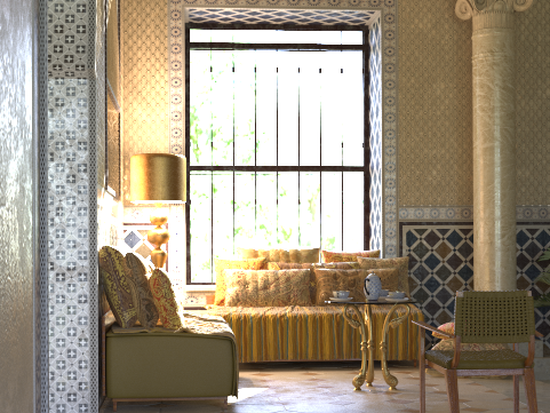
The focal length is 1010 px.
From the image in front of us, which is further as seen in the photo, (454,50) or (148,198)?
(454,50)

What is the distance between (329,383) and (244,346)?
1.69 m

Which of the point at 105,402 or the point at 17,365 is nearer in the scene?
the point at 17,365

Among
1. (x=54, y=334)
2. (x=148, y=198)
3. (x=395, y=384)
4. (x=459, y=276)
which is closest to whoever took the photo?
(x=54, y=334)

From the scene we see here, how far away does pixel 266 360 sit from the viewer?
13.0m

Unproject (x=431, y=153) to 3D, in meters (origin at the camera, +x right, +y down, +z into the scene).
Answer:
(2.25, -0.75, 14.62)

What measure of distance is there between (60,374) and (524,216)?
8.01 metres

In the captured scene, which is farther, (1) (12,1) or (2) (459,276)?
(2) (459,276)

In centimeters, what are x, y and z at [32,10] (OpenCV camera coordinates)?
(-131, -105, 550)

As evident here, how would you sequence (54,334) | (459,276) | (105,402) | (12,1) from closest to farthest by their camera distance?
(12,1), (54,334), (105,402), (459,276)

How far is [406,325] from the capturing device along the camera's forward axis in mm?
13119

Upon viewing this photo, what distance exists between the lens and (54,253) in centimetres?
914

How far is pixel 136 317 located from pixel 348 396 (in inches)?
95.2

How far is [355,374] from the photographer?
12.4 metres

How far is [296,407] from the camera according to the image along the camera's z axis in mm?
9787

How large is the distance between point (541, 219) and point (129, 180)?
5.95 m

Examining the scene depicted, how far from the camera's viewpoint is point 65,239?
9153 mm

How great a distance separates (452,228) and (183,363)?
244 inches

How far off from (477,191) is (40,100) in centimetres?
913

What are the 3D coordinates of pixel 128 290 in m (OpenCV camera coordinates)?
(-1.43, 0.82, 9.86)

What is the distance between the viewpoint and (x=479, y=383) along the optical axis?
11543 millimetres

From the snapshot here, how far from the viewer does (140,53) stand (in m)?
14.3

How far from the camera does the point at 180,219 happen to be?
46.7 ft
